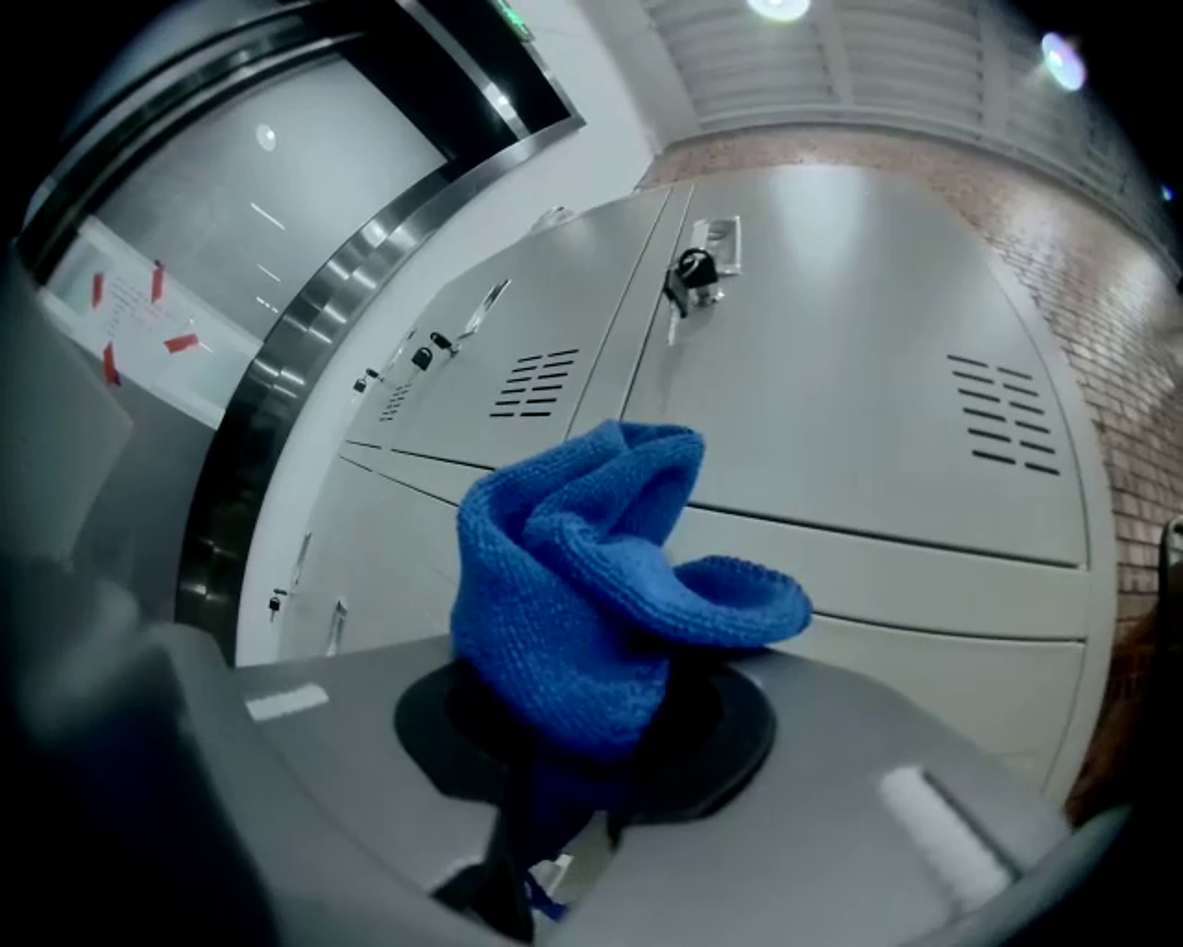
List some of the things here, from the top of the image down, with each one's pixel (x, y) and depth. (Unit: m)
- gray metal locker: [494, 372], 0.242 m
- gray metal locker: [379, 568], 0.210 m

